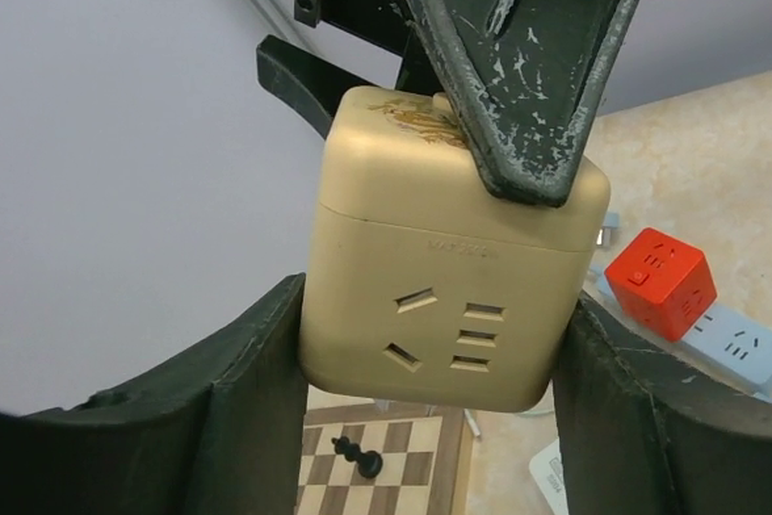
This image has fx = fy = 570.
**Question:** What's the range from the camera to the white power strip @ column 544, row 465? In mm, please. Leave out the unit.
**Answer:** 456

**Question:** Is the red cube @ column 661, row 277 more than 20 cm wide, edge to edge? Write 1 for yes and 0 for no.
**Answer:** 0

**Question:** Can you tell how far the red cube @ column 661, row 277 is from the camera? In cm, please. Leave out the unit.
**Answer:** 44.5

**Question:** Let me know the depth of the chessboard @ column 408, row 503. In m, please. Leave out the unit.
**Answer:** 0.503

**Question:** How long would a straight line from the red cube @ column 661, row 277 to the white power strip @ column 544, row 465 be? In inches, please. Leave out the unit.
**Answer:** 7.0

